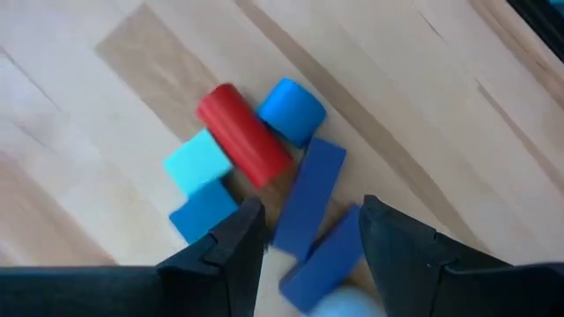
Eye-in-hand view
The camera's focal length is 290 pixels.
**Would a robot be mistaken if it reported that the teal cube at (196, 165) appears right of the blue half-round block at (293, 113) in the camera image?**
yes

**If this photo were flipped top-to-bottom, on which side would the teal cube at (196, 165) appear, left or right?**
left

